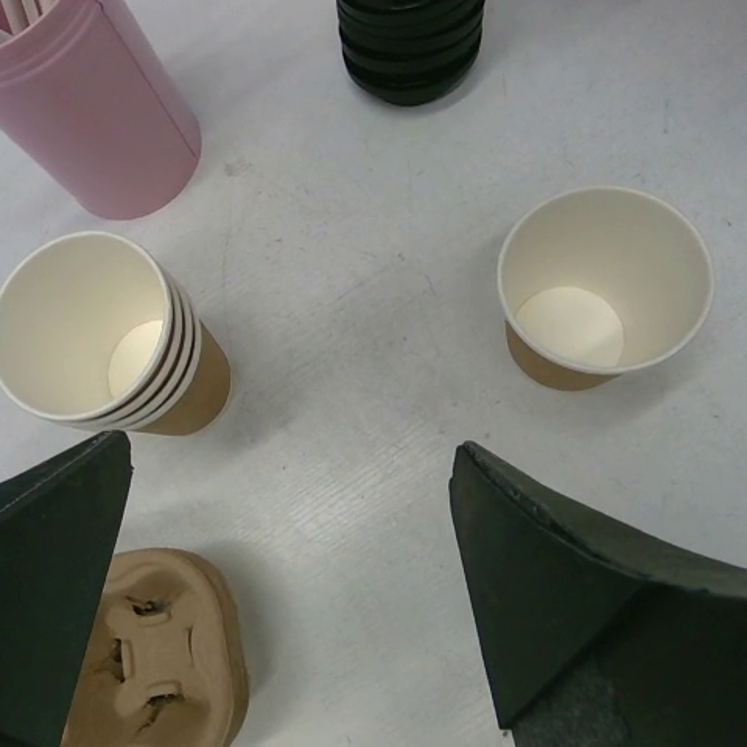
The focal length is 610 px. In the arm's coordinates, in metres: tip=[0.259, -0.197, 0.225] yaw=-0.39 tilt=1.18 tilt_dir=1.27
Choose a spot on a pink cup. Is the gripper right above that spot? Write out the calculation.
Pink cup: at (78, 89)
Spot straight below the gripper: (375, 513)
Gap right in the picture ≈ -0.139 m
Gap up in the picture ≈ 0.208 m
Picture right, in the arm's axes = (cos(yaw), sin(yaw)) = (cos(-0.39), sin(-0.39)) = (0.925, -0.380)
Picture up, in the arm's axes = (-sin(yaw), cos(yaw)) = (0.380, 0.925)
Move = gap right × picture right + gap up × picture up = -0.139 × (0.925, -0.380) + 0.208 × (0.380, 0.925) = (-0.050, 0.245) m
Goal = tip + move = (0.259, -0.197) + (-0.050, 0.245) = (0.209, 0.048) m
Distance to move = √((-0.050)² + 0.245²) = 0.250 m
Lined up (within 0.02 m)? 0.250 ≥ 0.02, so no
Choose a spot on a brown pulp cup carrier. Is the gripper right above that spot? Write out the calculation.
Brown pulp cup carrier: at (164, 683)
Spot straight below the gripper: (375, 513)
Gap right in the picture ≈ -0.109 m
Gap up in the picture ≈ -0.091 m
Picture right, in the arm's axes = (cos(yaw), sin(yaw)) = (cos(-0.39), sin(-0.39)) = (0.925, -0.380)
Picture up, in the arm's axes = (-sin(yaw), cos(yaw)) = (0.380, 0.925)
Move = gap right × picture right + gap up × picture up = -0.109 × (0.925, -0.380) + (-0.091) × (0.380, 0.925) = (-0.135, -0.043) m
Goal = tip + move = (0.259, -0.197) + (-0.135, -0.043) = (0.124, -0.240) m
Distance to move = √((-0.135)² + (-0.043)²) = 0.142 m
Lined up (within 0.02 m)? 0.142 ≥ 0.02, so no
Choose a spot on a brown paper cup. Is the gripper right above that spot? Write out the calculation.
Brown paper cup: at (203, 400)
Spot straight below the gripper: (375, 513)
Gap right in the picture ≈ -0.088 m
Gap up in the picture ≈ 0.057 m
Picture right, in the arm's axes = (cos(yaw), sin(yaw)) = (cos(-0.39), sin(-0.39)) = (0.925, -0.380)
Picture up, in the arm's axes = (-sin(yaw), cos(yaw)) = (0.380, 0.925)
Move = gap right × picture right + gap up × picture up = -0.088 × (0.925, -0.380) + 0.057 × (0.380, 0.925) = (-0.060, 0.086) m
Goal = tip + move = (0.259, -0.197) + (-0.060, 0.086) = (0.199, -0.111) m
Distance to move = √((-0.060)² + 0.086²) = 0.105 m
Lined up (within 0.02 m)? 0.105 ≥ 0.02, so no
